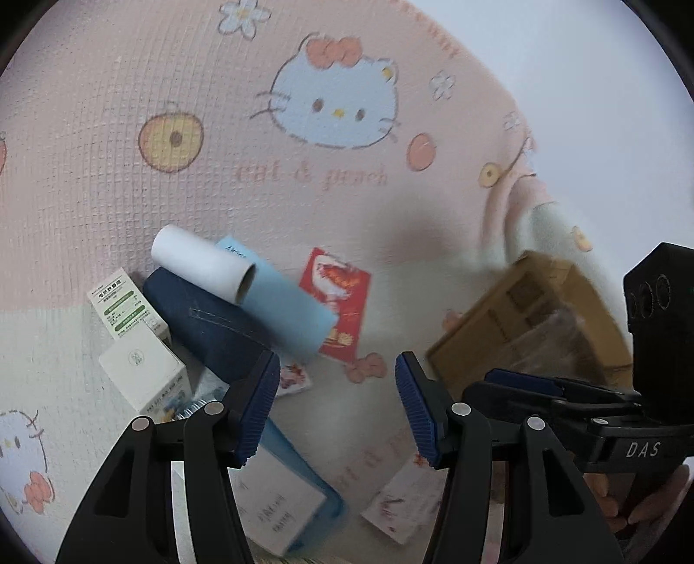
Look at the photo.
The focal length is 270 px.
**Is pixel <195, 418> or is pixel <244, 158> the farther one from the camera?**
pixel <244, 158>

**Tell me how far into the scene pixel <426, 91> sits, measured from the camera. (in centimetres) A rough figure will do. Number only.**
30

**Depth reading at pixel <513, 437>, in centimetres? A rough figure will do. Number only.**
6

**What is the distance between the camera and pixel <198, 221>, in centimetres? A rough figure will do. Number only.**
26

**Need depth of pixel <211, 217> from the camera. (in centimetres) A rough figure will do. Number only.**
27

**Please report the distance between the lens and pixel <486, 330>. (in centimetres) A rough figure will do. Number only.**
26

**what is distance between pixel <513, 437> and pixel <244, 158>
(in centimetres) A rough figure will do. Number only.**
31

